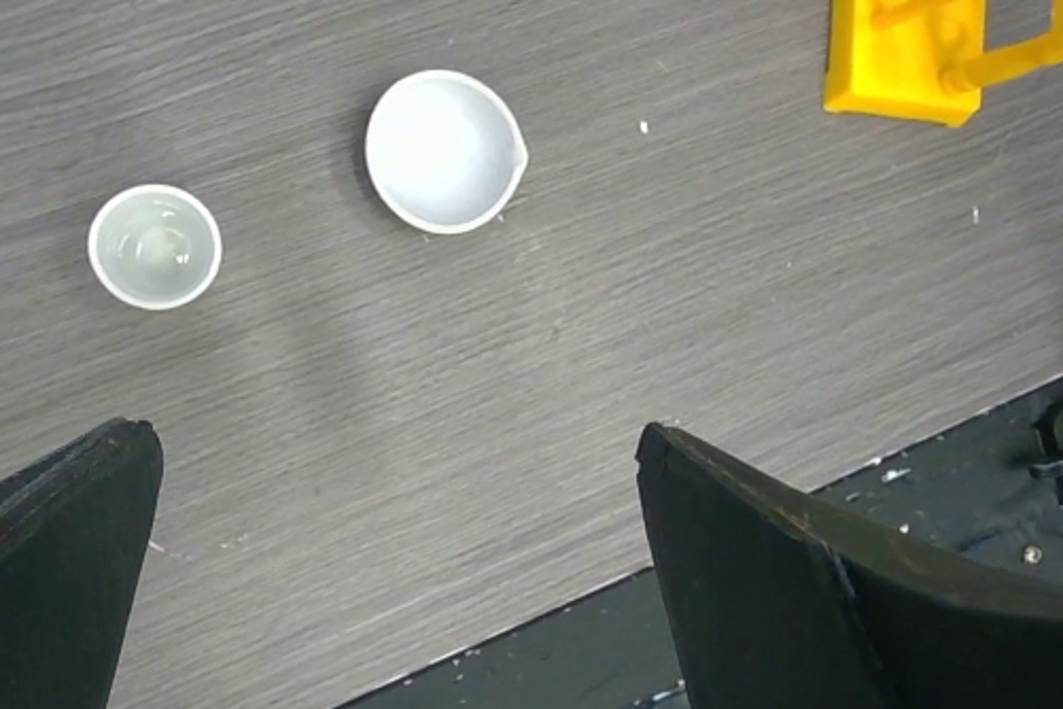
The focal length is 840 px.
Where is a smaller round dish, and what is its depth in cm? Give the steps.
Location: (153, 247)
Edge pixels: (88, 247), (221, 247)
Size in the image = 221 - 88 = 133 px
Physical size ≈ 4.6 cm
Distance from the camera = focal length × physical size / size in the image = 840 × 4.6 / 133 = 29.1 cm
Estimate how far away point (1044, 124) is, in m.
0.424
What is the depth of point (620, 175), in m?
0.375
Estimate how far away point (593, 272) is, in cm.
37.3
